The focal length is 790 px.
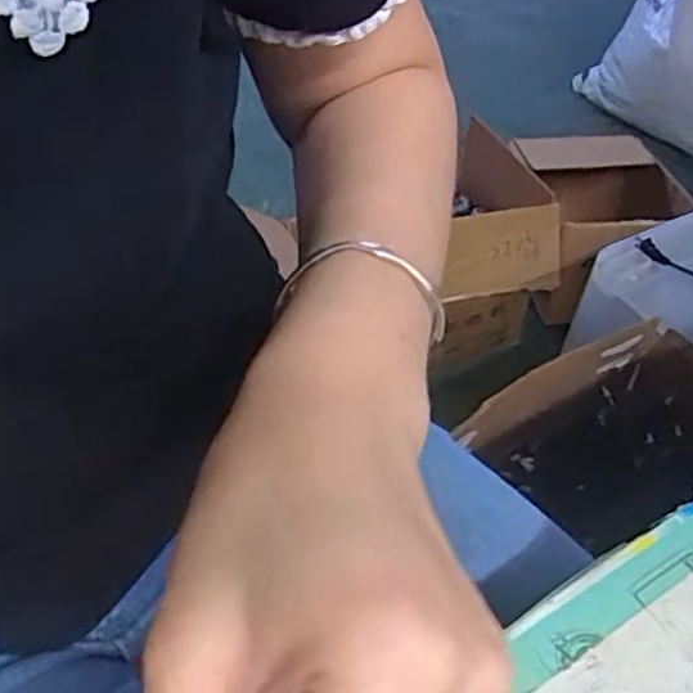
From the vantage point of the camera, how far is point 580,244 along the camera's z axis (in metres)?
1.143

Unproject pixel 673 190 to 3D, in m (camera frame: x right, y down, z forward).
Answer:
(0.535, -0.255, 1.241)

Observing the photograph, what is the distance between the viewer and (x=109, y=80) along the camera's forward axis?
0.649ft

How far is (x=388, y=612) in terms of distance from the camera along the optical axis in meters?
0.137

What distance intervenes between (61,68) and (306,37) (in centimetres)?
9.7

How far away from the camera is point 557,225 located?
1066 mm

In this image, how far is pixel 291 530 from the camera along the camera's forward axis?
154 millimetres

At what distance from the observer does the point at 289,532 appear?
0.153 meters

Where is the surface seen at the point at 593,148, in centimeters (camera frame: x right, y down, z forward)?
(46.9, -37.6, 144.0)

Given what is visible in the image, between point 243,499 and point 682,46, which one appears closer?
point 243,499

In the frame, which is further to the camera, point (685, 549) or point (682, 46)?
point (682, 46)

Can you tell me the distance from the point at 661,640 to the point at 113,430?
190mm

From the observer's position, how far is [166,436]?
293 mm

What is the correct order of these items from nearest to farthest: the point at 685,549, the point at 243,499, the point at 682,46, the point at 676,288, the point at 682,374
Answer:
the point at 243,499
the point at 685,549
the point at 682,374
the point at 676,288
the point at 682,46

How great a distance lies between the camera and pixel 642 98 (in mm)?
1535

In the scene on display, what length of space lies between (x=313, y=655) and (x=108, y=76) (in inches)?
5.68

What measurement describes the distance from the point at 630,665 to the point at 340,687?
0.133 metres

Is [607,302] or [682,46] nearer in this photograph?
[607,302]

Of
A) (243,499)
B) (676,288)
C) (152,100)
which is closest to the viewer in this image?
(243,499)

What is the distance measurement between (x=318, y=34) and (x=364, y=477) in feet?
0.529

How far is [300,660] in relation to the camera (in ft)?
0.454

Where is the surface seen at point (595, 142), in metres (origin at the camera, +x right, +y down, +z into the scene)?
(0.474, -0.389, 1.440)
